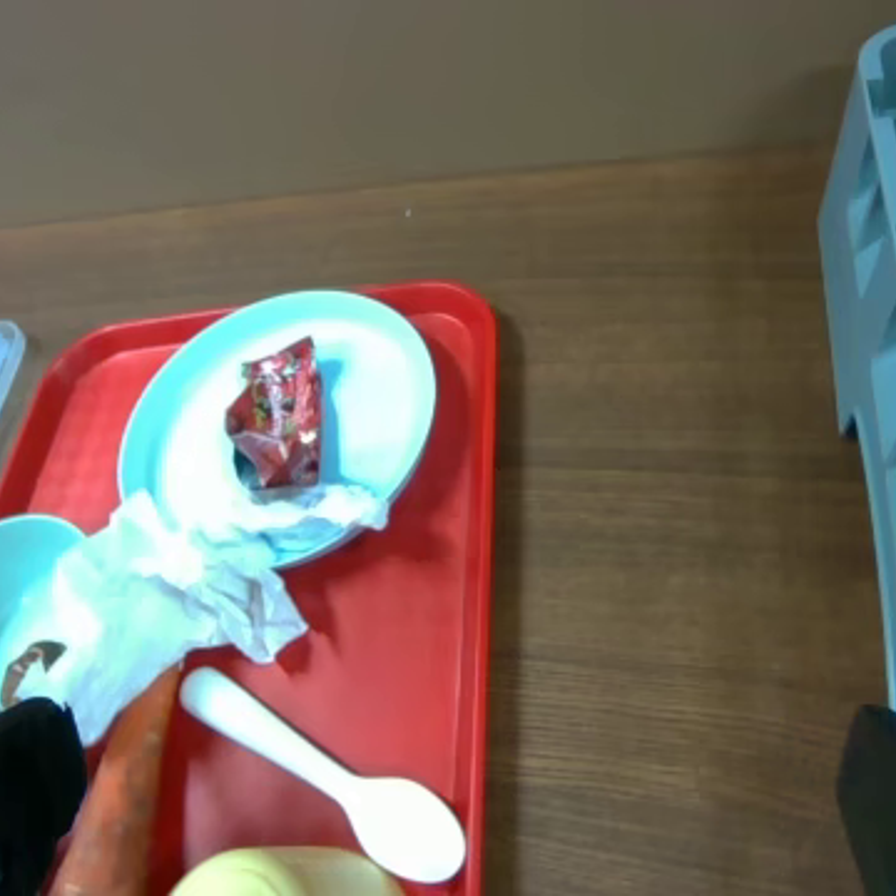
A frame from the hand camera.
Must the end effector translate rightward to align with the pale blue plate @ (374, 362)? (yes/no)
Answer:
no
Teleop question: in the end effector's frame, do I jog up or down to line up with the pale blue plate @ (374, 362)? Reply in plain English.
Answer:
Move the gripper down.
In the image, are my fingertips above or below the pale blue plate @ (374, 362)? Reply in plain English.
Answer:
The fingertips appear below the pale blue plate @ (374, 362) in the image.
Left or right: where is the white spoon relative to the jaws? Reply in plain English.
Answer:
That's left.
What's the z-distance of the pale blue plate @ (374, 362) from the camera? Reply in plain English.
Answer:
It's about 45.9 centimetres away.
